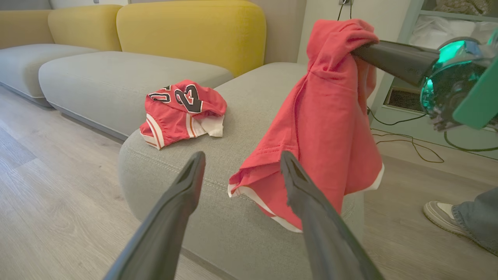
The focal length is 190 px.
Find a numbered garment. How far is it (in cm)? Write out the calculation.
Position in the image: (179, 112)
Endpoints: (145, 120), (226, 103)
Size in the image = √((226 − 145)² + (120 − 103)²) = 83 px
Physical size ≈ 18.3 cm
Distance = focal length × physical size / size in the image = 190 × 18.3 / 83 = 41.9 cm
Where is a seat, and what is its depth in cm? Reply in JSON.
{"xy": [252, 101], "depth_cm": 56.8}
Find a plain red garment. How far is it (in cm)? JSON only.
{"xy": [330, 117], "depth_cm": 17.5}
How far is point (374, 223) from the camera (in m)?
0.656
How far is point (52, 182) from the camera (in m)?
0.753
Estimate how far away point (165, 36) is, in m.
1.252
